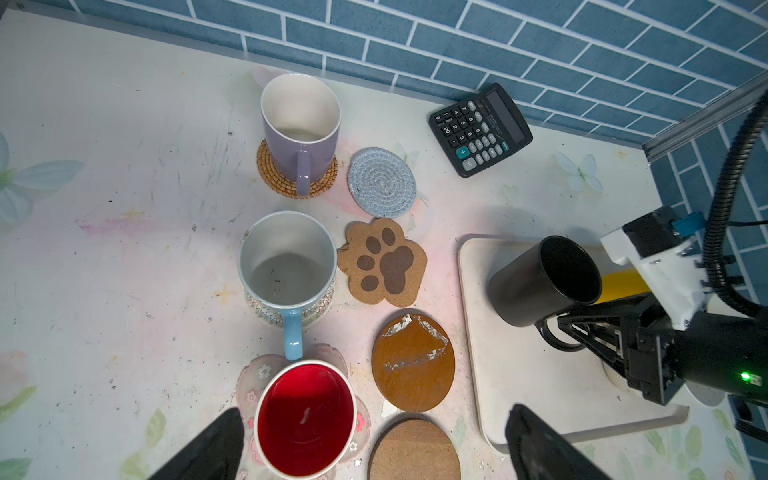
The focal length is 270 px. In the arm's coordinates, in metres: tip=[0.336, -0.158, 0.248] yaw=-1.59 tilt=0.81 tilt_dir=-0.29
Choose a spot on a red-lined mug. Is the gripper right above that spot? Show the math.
Red-lined mug: at (305, 417)
Going straight down, the gripper lands at: (315, 374)
Gap right in the image: about -0.006 m
Gap up in the image: about -0.041 m
Image right, in the arm's axes = (cos(yaw), sin(yaw)) = (cos(-1.59), sin(-1.59)) = (-0.019, -1.000)
Image up, in the arm's axes = (-sin(yaw), cos(yaw)) = (1.000, -0.019)
Move = gap right * image right + gap up * image up = -0.006 * (-0.019, -1.000) + (-0.041) * (1.000, -0.019) = (-0.041, 0.007) m
Goal = tip + move = (0.336, -0.158) + (-0.041, 0.007) = (0.295, -0.151) m
Length of the move = sqrt((-0.041)^2 + 0.007^2) = 0.042 m
Lined up (within 0.02 m)? 0.042 >= 0.02, so no
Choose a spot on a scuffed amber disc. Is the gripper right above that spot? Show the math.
Scuffed amber disc: at (413, 363)
Going straight down, the gripper lands at: (315, 374)
Gap right in the image: about 0.121 m
Gap up in the image: about 0.008 m
Image right, in the arm's axes = (cos(yaw), sin(yaw)) = (cos(-1.59), sin(-1.59)) = (-0.019, -1.000)
Image up, in the arm's axes = (-sin(yaw), cos(yaw)) = (1.000, -0.019)
Move = gap right * image right + gap up * image up = 0.121 * (-0.019, -1.000) + 0.008 * (1.000, -0.019) = (0.006, -0.121) m
Goal = tip + move = (0.336, -0.158) + (0.006, -0.121) = (0.342, -0.279) m
Length of the move = sqrt(0.006^2 + (-0.121)^2) = 0.121 m
Lined up (within 0.02 m)? 0.121 >= 0.02, so no
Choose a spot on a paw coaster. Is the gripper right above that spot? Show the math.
Paw coaster: at (384, 262)
Going straight down, the gripper lands at: (315, 374)
Gap right in the image: about 0.086 m
Gap up in the image: about 0.129 m
Image right, in the arm's axes = (cos(yaw), sin(yaw)) = (cos(-1.59), sin(-1.59)) = (-0.019, -1.000)
Image up, in the arm's axes = (-sin(yaw), cos(yaw)) = (1.000, -0.019)
Move = gap right * image right + gap up * image up = 0.086 * (-0.019, -1.000) + 0.129 * (1.000, -0.019) = (0.127, -0.088) m
Goal = tip + move = (0.336, -0.158) + (0.127, -0.088) = (0.463, -0.246) m
Length of the move = sqrt(0.127^2 + (-0.088)^2) = 0.155 m
Lined up (within 0.02 m)? 0.155 >= 0.02, so no
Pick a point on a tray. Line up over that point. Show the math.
Tray: at (536, 386)
Going straight down, the gripper lands at: (315, 374)
Gap right in the image: about 0.314 m
Gap up in the image: about -0.024 m
Image right, in the arm's axes = (cos(yaw), sin(yaw)) = (cos(-1.59), sin(-1.59)) = (-0.019, -1.000)
Image up, in the arm's axes = (-sin(yaw), cos(yaw)) = (1.000, -0.019)
Move = gap right * image right + gap up * image up = 0.314 * (-0.019, -1.000) + (-0.024) * (1.000, -0.019) = (-0.030, -0.314) m
Goal = tip + move = (0.336, -0.158) + (-0.030, -0.314) = (0.306, -0.472) m
Length of the move = sqrt((-0.030)^2 + (-0.314)^2) = 0.315 m
Lined up before moving (within 0.02 m)? 0.315 >= 0.02, so no
